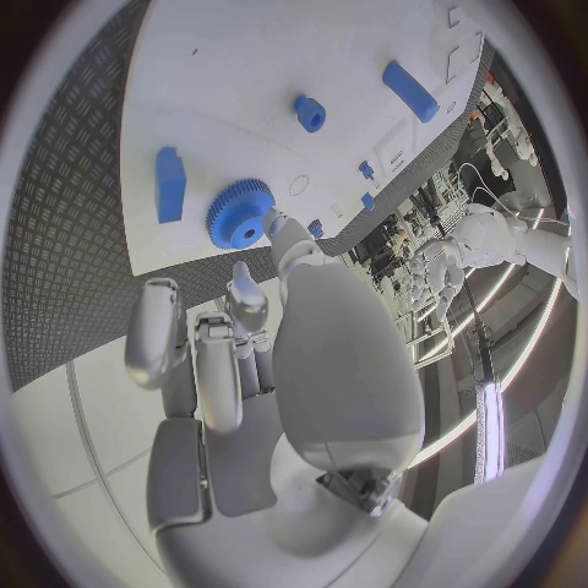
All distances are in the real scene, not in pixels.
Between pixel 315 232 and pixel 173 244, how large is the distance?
0.578 feet

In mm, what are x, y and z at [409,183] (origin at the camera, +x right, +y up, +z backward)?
(345, 253, -360)

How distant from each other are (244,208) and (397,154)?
0.758 feet

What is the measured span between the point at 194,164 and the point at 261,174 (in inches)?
2.09

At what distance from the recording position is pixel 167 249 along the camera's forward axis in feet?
0.38

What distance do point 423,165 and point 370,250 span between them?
161.7 cm

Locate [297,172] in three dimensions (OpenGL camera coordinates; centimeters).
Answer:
(0.8, 8.7, -13.3)

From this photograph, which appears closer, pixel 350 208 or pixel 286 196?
pixel 286 196

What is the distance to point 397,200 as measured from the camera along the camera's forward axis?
0.44 meters

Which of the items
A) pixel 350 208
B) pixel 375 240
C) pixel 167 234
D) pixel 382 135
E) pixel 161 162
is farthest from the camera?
pixel 375 240

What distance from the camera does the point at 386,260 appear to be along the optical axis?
5.757 feet

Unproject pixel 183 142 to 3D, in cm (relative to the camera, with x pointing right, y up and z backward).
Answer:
(-5.3, 6.1, -6.0)

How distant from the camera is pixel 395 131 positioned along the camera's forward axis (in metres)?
0.13

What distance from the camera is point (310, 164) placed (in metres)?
0.13

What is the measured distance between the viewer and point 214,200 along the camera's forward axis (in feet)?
0.35

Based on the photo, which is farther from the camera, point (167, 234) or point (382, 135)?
point (382, 135)

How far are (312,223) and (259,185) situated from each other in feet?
0.44

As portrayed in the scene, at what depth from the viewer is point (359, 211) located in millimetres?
328

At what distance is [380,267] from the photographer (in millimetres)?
1816

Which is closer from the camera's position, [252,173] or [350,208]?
[252,173]

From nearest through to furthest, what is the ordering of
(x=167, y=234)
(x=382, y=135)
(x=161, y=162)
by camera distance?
(x=161, y=162)
(x=167, y=234)
(x=382, y=135)

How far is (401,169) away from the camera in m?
0.24

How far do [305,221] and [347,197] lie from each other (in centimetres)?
7.7
